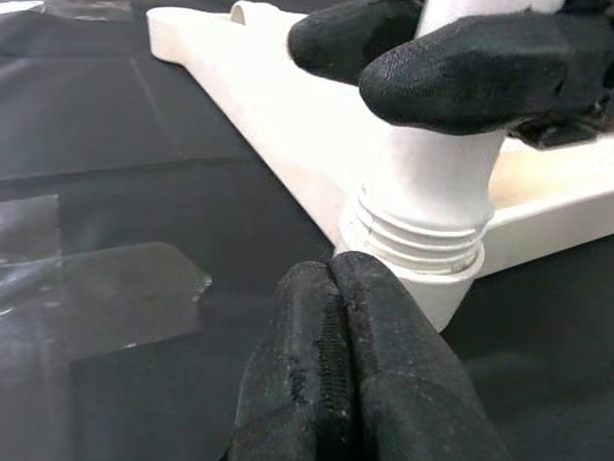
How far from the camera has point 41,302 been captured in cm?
19.3

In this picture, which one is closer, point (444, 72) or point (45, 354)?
point (444, 72)

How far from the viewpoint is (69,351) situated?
0.177 m

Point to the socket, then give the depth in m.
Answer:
(420, 263), 0.171 m

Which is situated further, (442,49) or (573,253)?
(573,253)

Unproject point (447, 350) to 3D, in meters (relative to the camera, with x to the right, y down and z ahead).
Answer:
(0.020, 0.017, 0.067)

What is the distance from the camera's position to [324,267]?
0.290 feet

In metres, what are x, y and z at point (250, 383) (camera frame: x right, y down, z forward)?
(-0.008, 0.022, 0.067)

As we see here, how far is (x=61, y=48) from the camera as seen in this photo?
1.363 ft

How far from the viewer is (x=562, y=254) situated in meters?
0.285

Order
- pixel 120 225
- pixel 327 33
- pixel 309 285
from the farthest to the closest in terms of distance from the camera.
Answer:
pixel 120 225, pixel 327 33, pixel 309 285

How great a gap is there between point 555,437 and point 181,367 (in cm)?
14.9

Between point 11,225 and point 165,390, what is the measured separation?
12.3cm

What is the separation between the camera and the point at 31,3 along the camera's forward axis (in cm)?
50.0

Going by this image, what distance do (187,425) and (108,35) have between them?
43.3 centimetres

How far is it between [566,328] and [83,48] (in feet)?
1.459

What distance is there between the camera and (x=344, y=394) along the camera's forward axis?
61 mm

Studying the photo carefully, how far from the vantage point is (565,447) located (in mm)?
181
